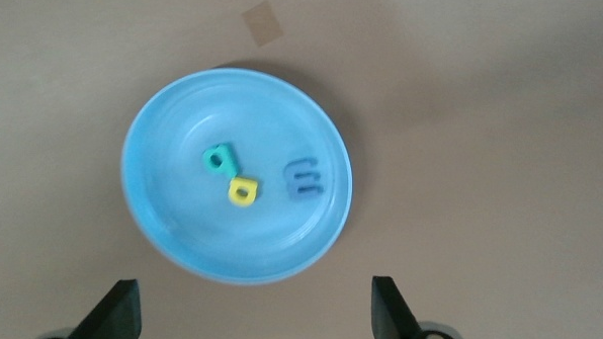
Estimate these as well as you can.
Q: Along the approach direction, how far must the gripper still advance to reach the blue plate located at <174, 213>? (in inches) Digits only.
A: 7.9
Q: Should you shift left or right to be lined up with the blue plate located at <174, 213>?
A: left
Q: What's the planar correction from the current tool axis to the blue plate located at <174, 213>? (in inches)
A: 3.6 to the left, then 1.0 down
